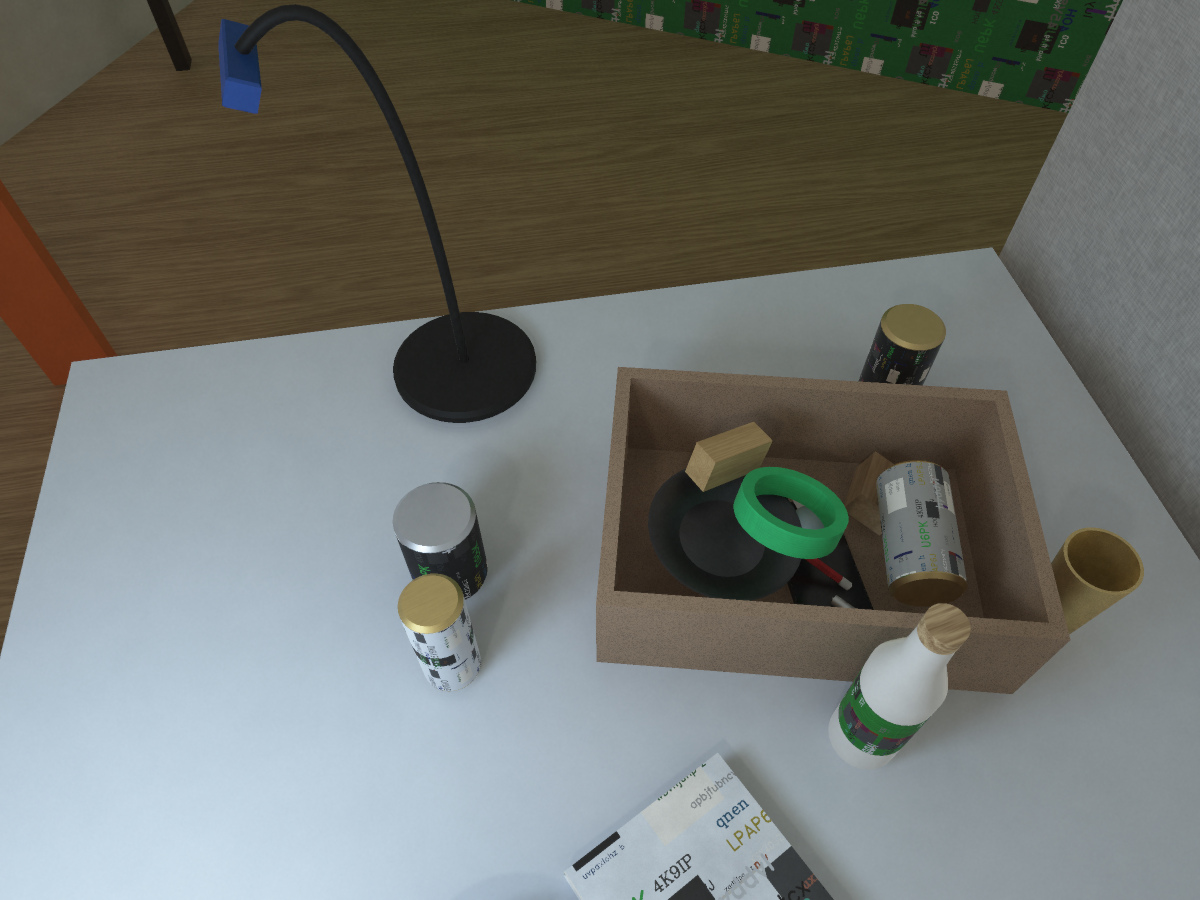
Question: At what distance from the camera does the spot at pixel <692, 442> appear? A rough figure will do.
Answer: The camera sees the spot at pixel <692, 442> at a depth of 37 inches.

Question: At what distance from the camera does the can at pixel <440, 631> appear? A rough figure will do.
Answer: The camera sees the can at pixel <440, 631> at a depth of 27 inches.

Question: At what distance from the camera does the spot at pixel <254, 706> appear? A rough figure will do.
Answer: The camera sees the spot at pixel <254, 706> at a depth of 31 inches.

